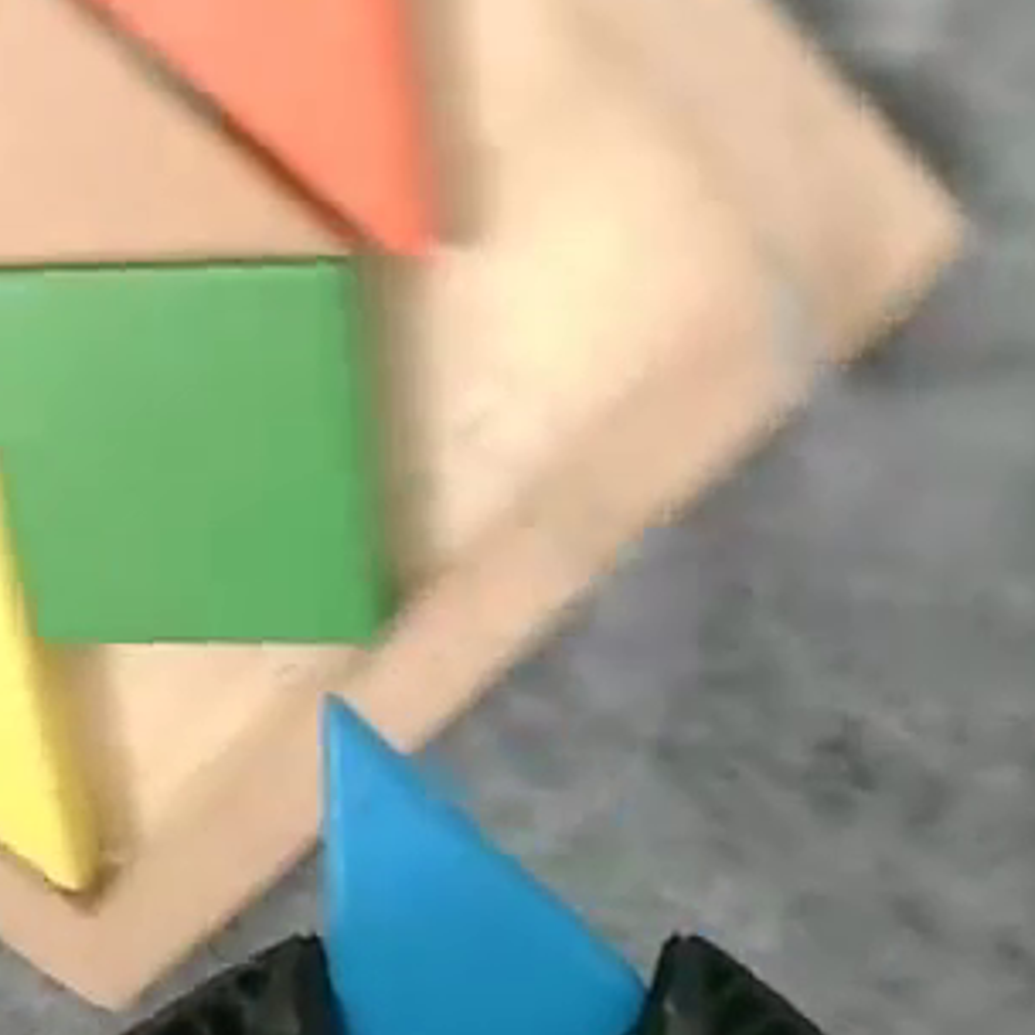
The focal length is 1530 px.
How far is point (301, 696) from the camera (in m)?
0.16
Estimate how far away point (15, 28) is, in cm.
12.5
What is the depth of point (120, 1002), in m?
0.18
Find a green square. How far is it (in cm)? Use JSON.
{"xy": [171, 440], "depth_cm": 13.9}
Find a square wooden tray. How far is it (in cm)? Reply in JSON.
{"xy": [835, 216], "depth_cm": 12.8}
